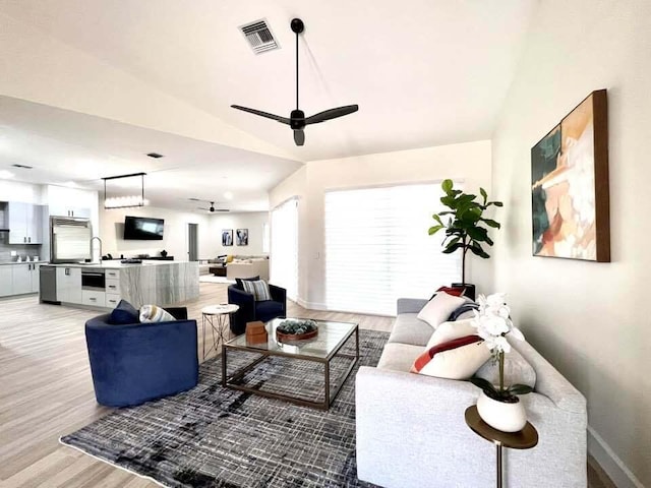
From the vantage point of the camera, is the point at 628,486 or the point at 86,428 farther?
the point at 86,428

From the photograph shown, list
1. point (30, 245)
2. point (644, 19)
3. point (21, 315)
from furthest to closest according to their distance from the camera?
point (30, 245)
point (21, 315)
point (644, 19)

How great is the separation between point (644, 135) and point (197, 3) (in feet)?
10.5

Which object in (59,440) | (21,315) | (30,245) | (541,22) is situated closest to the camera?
(59,440)

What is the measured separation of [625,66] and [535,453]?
1.91 m

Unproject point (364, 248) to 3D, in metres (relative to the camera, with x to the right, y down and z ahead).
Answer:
(0.72, 0.08, 5.23)

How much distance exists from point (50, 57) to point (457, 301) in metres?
4.73

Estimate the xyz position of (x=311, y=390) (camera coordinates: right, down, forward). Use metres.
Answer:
(-0.12, 1.32, 2.55)

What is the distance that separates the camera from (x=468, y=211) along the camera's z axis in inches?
139

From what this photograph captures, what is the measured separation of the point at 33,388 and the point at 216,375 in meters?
1.60

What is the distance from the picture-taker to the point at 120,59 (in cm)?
308

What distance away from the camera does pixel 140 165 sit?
5.30m

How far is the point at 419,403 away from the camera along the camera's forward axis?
54.2 inches

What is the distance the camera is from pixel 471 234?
3.61 meters

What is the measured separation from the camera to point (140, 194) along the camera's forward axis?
8391 mm

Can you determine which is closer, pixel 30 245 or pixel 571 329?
pixel 571 329

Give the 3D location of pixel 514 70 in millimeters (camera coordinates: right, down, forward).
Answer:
(1980, -1820, 2977)

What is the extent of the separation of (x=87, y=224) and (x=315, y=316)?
7.09 metres

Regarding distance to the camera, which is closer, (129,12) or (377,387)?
(377,387)

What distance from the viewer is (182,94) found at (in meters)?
3.62

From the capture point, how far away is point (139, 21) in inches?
103

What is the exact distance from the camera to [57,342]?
3.82 m

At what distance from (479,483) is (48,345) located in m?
4.94
